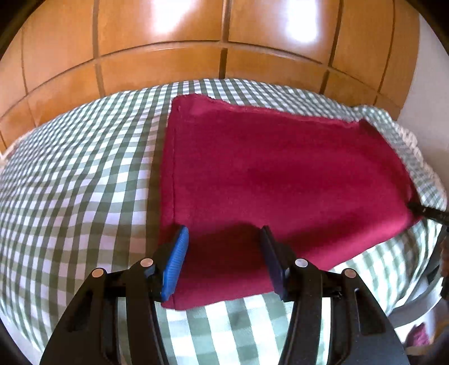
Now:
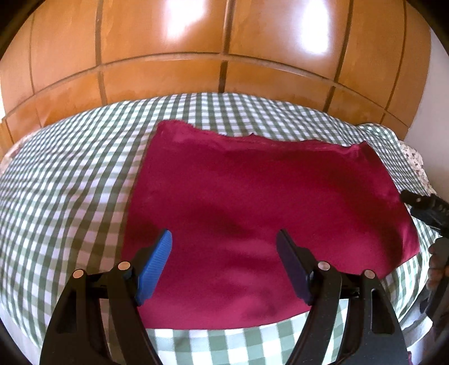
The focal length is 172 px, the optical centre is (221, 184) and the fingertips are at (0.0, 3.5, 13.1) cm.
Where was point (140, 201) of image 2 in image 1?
[169, 174]
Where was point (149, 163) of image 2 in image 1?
[173, 136]
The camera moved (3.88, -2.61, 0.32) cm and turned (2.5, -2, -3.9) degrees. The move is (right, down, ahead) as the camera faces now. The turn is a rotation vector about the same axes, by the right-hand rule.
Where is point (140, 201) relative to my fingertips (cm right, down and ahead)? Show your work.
In image 1: (169, 174)
Lens distortion: too large to triangulate
Depth by eye ≈ 17.3 cm
Right of the camera ≈ -8.9 cm
Down from the camera ≈ 1.9 cm
Offset = (right, down, depth) - fingertips = (-8.9, 1.9, 17.3) - (0.0, 3.5, 13.1) = (-8.9, -1.6, 4.2) cm
Between the fingers? no
